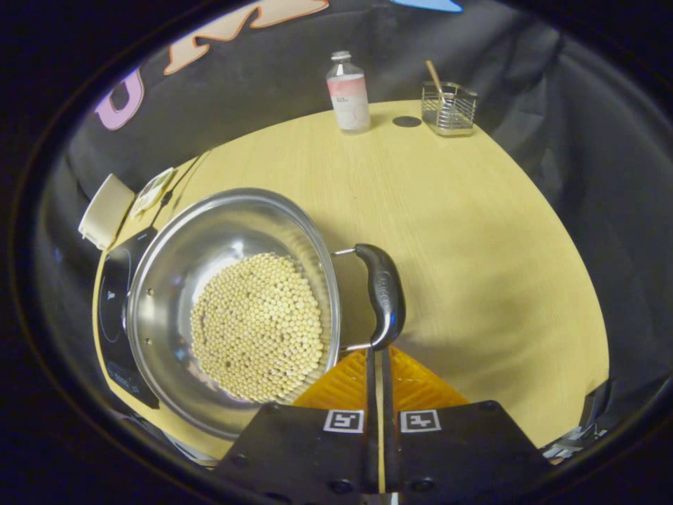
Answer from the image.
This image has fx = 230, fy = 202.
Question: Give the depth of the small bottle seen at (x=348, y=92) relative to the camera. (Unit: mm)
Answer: 281

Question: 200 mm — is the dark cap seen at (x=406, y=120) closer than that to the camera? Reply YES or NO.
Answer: NO.

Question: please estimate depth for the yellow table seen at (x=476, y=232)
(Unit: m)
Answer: 0.218

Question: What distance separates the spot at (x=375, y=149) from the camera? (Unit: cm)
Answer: 32.9

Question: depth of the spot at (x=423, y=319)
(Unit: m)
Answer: 0.188

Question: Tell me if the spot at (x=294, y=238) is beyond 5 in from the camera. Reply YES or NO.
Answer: YES.

